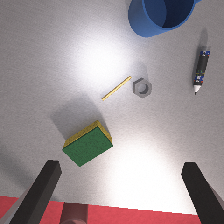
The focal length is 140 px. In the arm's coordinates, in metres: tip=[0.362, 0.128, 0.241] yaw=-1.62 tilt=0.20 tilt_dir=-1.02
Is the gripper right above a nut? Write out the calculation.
Nut: pixel (146, 90)
Where the gripper would land: (104, 87)
Offset right in the picture ≈ 0.096 m
Offset up in the picture ≈ -0.007 m
Picture right, in the arm's axes = (cos(yaw), sin(yaw)) = (cos(-1.62), sin(-1.62)) = (-0.049, -0.999)
Picture up, in the arm's axes = (-sin(yaw), cos(yaw)) = (0.999, -0.049)
Move = offset right × picture right + offset up × picture up = 0.096 × (-0.049, -0.999) + (-0.007) × (0.999, -0.049) = (-0.012, -0.096) m
Target = tip + move = (0.362, 0.128) + (-0.012, -0.096) = (0.350, 0.032) m
Length of the move = √((-0.012)² + (-0.096)²) = 0.097 m
Lined up (within 0.02 m)? 0.097 ≥ 0.02, so no
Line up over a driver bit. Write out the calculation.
Driver bit: pixel (117, 88)
Where the gripper would land: (104, 87)
Offset right in the picture ≈ 0.028 m
Offset up in the picture ≈ -0.003 m
Picture right, in the arm's axes = (cos(yaw), sin(yaw)) = (cos(-1.62), sin(-1.62)) = (-0.049, -0.999)
Picture up, in the arm's axes = (-sin(yaw), cos(yaw)) = (0.999, -0.049)
Move = offset right × picture right + offset up × picture up = 0.028 × (-0.049, -0.999) + (-0.003) × (0.999, -0.049) = (-0.004, -0.028) m
Target = tip + move = (0.362, 0.128) + (-0.004, -0.028) = (0.358, 0.100) m
Length of the move = √((-0.004)² + (-0.028)²) = 0.028 m
Lined up before the move (within 0.02 m)? 0.028 ≥ 0.02, so no
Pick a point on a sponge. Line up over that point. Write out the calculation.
Sponge: pixel (87, 143)
Where the gripper would land: (104, 87)
Offset right in the picture ≈ -0.043 m
Offset up in the picture ≈ -0.121 m
Picture right, in the arm's axes = (cos(yaw), sin(yaw)) = (cos(-1.62), sin(-1.62)) = (-0.049, -0.999)
Picture up, in the arm's axes = (-sin(yaw), cos(yaw)) = (0.999, -0.049)
Move = offset right × picture right + offset up × picture up = -0.043 × (-0.049, -0.999) + (-0.121) × (0.999, -0.049) = (-0.119, 0.049) m
Target = tip + move = (0.362, 0.128) + (-0.119, 0.049) = (0.243, 0.177) m
Length of the move = √((-0.119)² + 0.049²) = 0.129 m
Lined up before the move (within 0.02 m)? 0.129 ≥ 0.02, so no
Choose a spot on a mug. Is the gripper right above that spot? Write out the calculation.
Mug: pixel (158, 15)
Where the gripper would land: (104, 87)
Offset right in the picture ≈ 0.113 m
Offset up in the picture ≈ 0.141 m
Picture right, in the arm's axes = (cos(yaw), sin(yaw)) = (cos(-1.62), sin(-1.62)) = (-0.049, -0.999)
Picture up, in the arm's axes = (-sin(yaw), cos(yaw)) = (0.999, -0.049)
Move = offset right × picture right + offset up × picture up = 0.113 × (-0.049, -0.999) + 0.141 × (0.999, -0.049) = (0.135, -0.120) m
Target = tip + move = (0.362, 0.128) + (0.135, -0.120) = (0.497, 0.008) m
Length of the move = √(0.135² + (-0.120)²) = 0.181 m
Lined up (within 0.02 m)? 0.181 ≥ 0.02, so no
